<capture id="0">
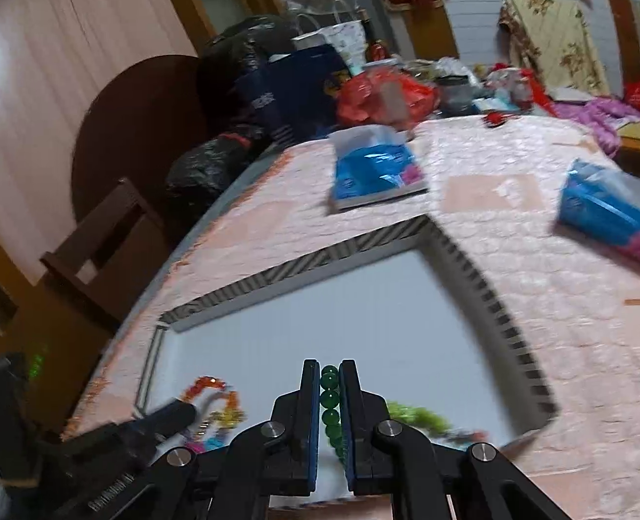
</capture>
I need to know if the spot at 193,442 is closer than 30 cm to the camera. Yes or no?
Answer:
yes
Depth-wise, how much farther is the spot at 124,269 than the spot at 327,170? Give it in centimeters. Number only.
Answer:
17.3
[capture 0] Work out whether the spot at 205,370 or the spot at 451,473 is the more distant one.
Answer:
spot at 205,370
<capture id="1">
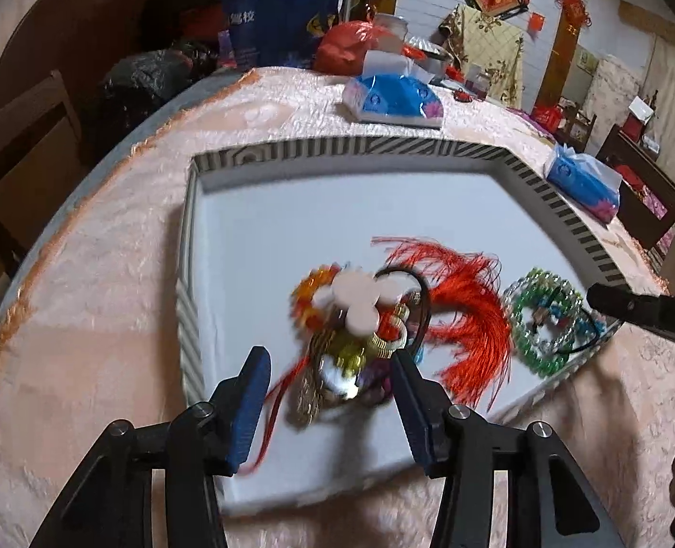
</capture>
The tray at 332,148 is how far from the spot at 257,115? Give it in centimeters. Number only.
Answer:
19.1
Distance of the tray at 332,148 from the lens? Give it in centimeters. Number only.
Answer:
23.2
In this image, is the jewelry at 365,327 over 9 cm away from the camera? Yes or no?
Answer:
yes
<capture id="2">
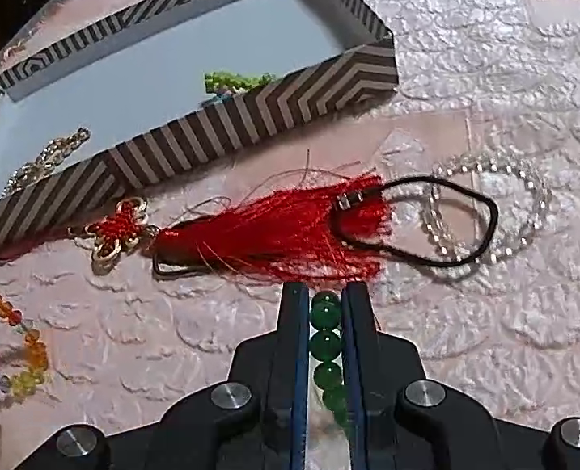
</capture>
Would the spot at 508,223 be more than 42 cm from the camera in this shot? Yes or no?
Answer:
no
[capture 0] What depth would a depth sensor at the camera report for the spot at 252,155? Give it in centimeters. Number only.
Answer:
99.2
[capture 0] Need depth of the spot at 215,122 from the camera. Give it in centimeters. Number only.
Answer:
125.6
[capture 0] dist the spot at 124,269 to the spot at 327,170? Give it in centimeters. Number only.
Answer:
62.8
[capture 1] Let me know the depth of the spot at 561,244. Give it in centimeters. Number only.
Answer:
23.3
